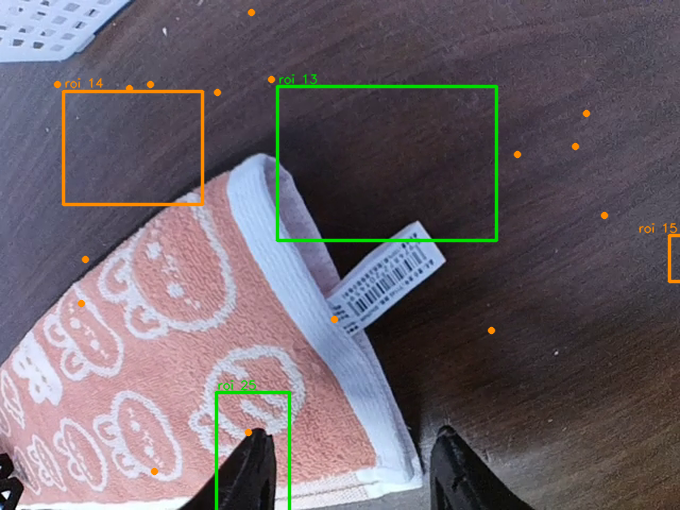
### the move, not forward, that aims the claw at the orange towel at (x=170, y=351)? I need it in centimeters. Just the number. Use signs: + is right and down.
(-6.9, -0.2)

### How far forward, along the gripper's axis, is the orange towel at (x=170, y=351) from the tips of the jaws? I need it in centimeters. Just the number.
3.6

